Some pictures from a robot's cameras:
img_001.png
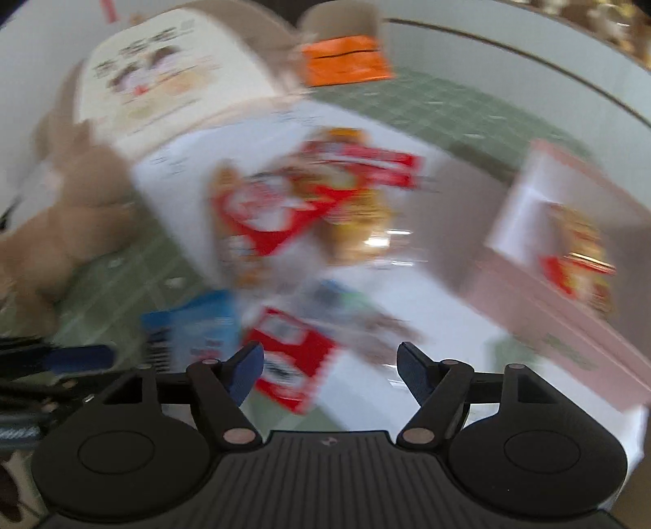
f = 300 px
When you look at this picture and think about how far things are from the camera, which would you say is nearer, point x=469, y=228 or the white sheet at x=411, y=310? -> white sheet at x=411, y=310
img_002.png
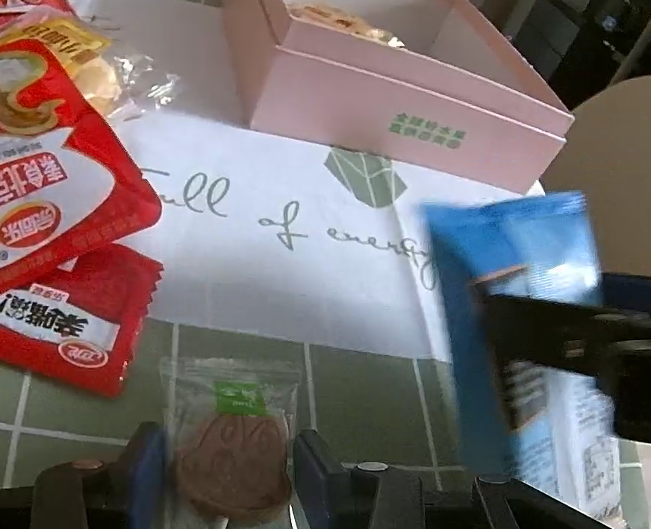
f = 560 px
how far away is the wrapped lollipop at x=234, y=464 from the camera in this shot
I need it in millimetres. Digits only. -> 136
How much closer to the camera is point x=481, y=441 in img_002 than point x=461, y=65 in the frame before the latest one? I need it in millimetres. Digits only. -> 737
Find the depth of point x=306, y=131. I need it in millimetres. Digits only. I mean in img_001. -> 382
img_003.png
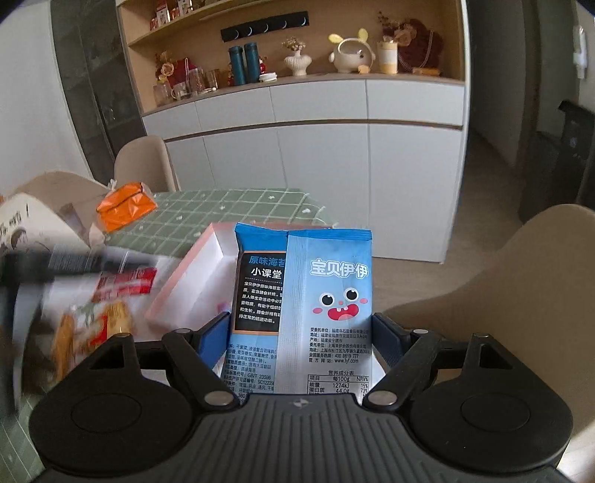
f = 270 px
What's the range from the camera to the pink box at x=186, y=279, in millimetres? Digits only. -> 372
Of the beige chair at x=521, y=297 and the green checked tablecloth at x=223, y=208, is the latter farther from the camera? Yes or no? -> Yes.
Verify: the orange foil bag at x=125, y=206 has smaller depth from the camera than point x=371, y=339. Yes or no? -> No.
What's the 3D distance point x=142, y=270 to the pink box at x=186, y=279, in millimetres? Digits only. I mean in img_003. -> 152
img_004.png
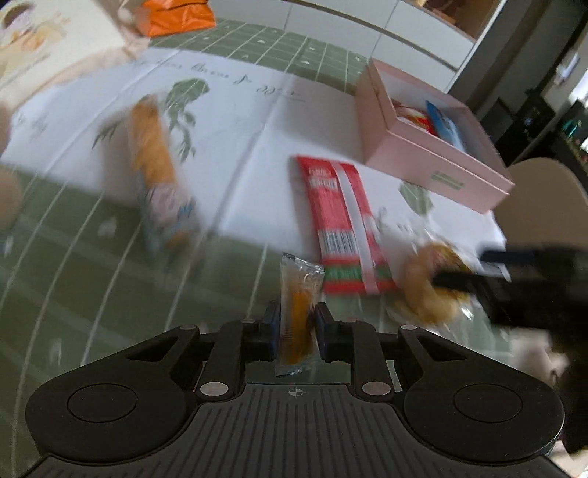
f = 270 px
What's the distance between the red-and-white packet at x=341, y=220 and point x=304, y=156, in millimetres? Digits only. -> 80
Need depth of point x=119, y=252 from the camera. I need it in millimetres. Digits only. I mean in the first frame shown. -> 298
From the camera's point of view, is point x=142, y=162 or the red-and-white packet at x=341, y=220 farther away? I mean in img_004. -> red-and-white packet at x=341, y=220
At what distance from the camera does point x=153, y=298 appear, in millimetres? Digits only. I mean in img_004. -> 159
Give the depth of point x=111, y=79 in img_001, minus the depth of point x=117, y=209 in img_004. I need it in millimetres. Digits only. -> 135
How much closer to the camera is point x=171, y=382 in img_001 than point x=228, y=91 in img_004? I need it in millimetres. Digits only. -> 212
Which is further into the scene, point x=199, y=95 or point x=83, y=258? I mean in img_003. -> point x=199, y=95
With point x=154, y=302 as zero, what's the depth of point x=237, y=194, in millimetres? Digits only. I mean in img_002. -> 56
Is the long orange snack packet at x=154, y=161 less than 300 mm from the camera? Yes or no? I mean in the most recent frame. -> Yes.
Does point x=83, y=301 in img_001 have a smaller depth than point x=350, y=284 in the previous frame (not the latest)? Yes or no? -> No.
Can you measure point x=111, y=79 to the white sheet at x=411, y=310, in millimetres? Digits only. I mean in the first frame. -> 541
